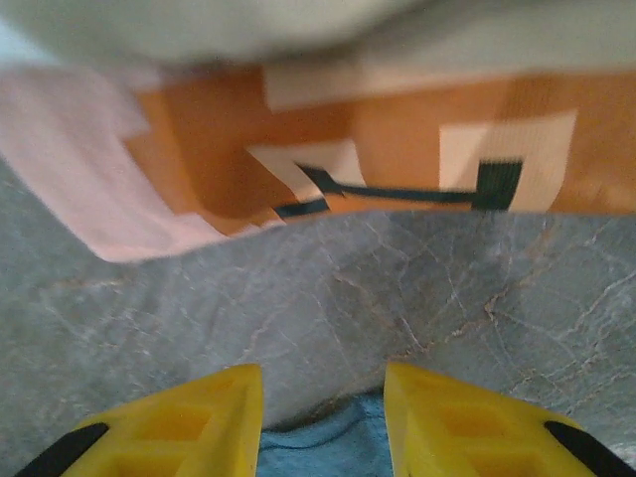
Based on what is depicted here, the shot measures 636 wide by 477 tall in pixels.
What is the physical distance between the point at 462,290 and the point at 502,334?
0.058 feet

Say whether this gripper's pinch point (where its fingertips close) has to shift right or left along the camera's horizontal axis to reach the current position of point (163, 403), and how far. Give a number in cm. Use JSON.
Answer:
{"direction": "left", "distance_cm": 3.0}

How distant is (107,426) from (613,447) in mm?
135

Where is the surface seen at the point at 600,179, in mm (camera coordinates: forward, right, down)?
(64, 47, -9)

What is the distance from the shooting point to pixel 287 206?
99 millimetres

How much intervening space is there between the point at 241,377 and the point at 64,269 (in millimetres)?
132

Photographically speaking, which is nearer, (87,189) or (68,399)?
(87,189)

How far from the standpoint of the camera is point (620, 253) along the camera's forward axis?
0.355 feet

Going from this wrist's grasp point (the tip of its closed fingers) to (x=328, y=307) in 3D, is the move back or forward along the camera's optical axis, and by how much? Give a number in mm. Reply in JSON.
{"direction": "forward", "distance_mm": 42}

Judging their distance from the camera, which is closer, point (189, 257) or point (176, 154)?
point (176, 154)

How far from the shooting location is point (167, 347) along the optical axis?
15.8 centimetres

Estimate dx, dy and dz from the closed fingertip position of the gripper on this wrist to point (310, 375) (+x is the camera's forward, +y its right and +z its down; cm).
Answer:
(4.7, -0.5, 1.5)

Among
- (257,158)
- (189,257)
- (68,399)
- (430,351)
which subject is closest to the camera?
(257,158)

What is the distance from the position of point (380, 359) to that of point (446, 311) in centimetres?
2.8

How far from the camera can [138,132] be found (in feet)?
0.251

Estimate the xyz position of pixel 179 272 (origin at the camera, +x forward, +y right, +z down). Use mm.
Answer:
(152, -56, 15)

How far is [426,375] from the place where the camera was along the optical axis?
0.083 metres

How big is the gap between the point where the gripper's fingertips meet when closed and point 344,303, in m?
0.042

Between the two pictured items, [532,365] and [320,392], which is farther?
[320,392]

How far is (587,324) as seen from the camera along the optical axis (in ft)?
0.369

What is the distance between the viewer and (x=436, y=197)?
0.076 metres

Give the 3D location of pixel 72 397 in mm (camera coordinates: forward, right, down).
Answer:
(176, -115, 75)

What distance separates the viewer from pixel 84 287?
0.167 meters

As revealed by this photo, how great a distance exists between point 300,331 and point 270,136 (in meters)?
0.088

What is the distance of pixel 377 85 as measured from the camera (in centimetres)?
5.8

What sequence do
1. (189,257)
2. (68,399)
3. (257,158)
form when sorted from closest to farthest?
(257,158) → (189,257) → (68,399)
